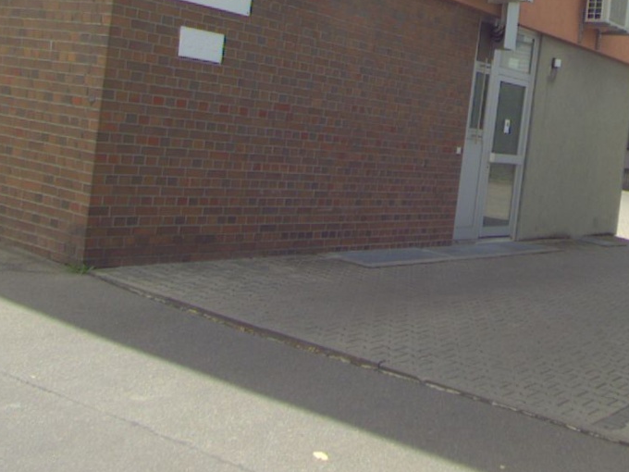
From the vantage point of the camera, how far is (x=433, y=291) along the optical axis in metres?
8.74

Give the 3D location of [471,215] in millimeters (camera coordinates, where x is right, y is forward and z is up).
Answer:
(2119, 12134, 258)

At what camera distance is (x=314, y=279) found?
8.65 meters

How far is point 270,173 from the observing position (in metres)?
9.15

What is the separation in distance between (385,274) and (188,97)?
2.59 m

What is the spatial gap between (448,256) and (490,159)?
80.0 inches

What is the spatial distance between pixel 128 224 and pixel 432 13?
4.69 metres

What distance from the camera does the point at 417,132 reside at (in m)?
10.9

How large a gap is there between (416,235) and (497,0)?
10.1 ft

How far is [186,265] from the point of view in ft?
27.9

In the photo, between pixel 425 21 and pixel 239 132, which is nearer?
pixel 239 132

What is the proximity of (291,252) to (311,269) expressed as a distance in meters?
0.65

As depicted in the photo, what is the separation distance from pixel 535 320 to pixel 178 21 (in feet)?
12.9

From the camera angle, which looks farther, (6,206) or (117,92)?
(6,206)

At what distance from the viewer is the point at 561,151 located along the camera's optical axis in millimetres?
13779

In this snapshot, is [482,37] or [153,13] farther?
[482,37]

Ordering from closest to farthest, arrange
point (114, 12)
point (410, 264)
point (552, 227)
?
point (114, 12)
point (410, 264)
point (552, 227)

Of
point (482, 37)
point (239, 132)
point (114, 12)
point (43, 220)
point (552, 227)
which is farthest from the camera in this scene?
point (552, 227)

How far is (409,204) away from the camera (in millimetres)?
11011

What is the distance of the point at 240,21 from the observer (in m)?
8.51

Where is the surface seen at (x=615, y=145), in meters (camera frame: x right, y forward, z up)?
(5.26, 15.35, 1.50)

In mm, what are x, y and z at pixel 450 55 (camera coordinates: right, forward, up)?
(1689, 11109, 2148)

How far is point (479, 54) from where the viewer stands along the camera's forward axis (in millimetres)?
11716
